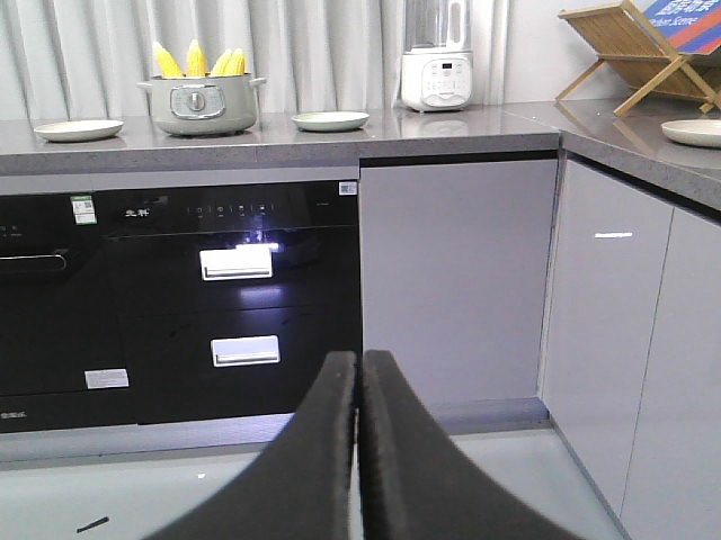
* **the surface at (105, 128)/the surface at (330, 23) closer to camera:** the surface at (105, 128)
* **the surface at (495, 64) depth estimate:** 179 centimeters
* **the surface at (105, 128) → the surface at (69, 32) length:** 59 centimeters
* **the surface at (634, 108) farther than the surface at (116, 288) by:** 24 centimeters
